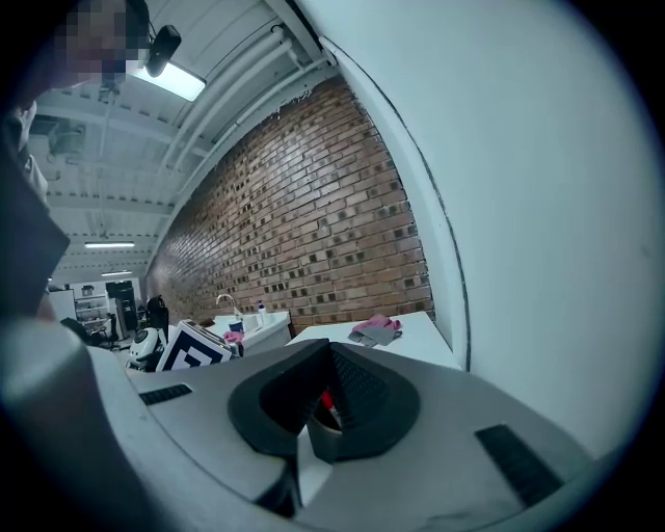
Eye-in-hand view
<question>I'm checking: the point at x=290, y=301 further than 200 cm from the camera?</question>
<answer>nope</answer>
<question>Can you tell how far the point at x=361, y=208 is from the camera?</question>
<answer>79.9 cm</answer>
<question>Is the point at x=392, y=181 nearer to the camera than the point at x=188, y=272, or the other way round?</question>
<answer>the point at x=392, y=181</answer>
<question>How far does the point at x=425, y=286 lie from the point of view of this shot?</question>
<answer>69.8 cm</answer>
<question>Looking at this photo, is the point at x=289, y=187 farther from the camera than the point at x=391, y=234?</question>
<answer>yep</answer>
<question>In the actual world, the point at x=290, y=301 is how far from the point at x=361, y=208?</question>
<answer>71.4 cm</answer>
